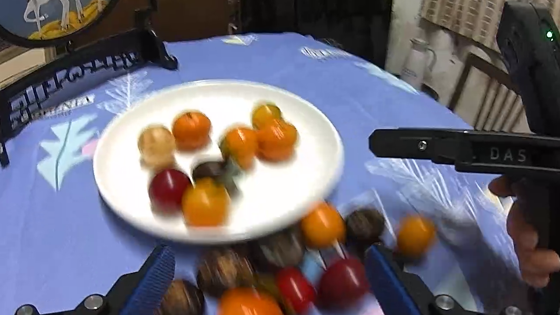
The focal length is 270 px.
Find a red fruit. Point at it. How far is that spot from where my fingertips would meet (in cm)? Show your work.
Where the fingertips would meet: at (269, 246), depth ≈ 13.1 cm
Red fruit: at (169, 188), depth ≈ 20.2 cm
Ahead = object depth - fingertip depth = 20.2 - 13.1 = 7.1 cm
Right of the fingertips ≈ -7.8 cm
Down from the fingertips ≈ -2.5 cm
Total distance = sqrt(ahead^2 + right^2 + down^2) = sqrt(7.1^2 + (-7.8)^2 + (-2.5)^2) = 10.8 cm
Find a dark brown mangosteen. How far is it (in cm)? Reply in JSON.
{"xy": [214, 173], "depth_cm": 21.3}
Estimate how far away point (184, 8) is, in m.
1.017
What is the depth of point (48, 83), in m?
0.335
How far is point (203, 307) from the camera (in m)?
0.161
